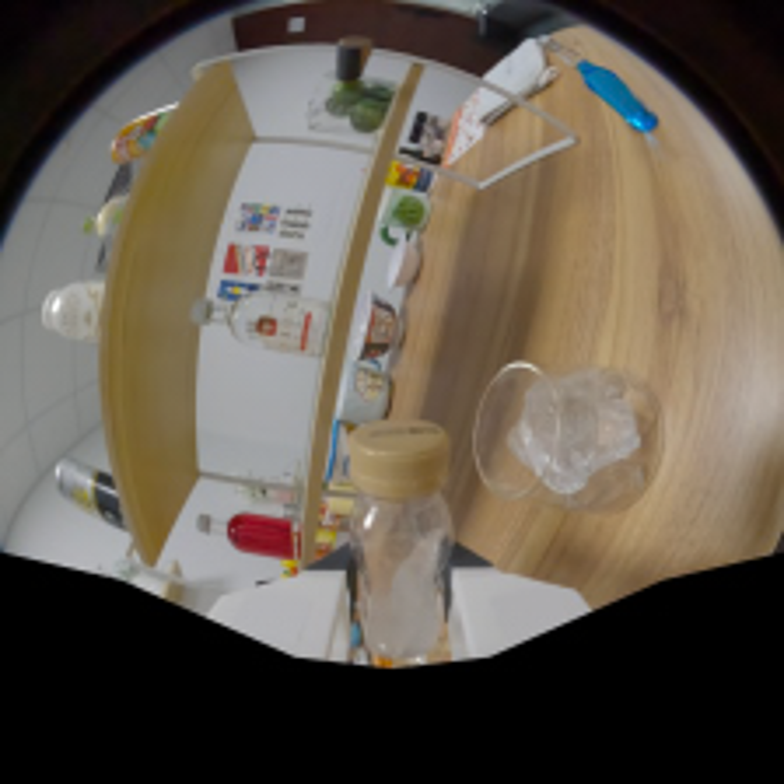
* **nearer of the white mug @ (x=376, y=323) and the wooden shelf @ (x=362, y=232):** the wooden shelf
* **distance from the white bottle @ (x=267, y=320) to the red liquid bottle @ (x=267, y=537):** 178 mm
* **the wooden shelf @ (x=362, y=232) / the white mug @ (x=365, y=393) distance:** 453 mm
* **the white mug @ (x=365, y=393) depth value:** 597 mm
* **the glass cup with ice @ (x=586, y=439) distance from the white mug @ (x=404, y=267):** 522 mm
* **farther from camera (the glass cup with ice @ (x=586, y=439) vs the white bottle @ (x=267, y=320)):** the white bottle
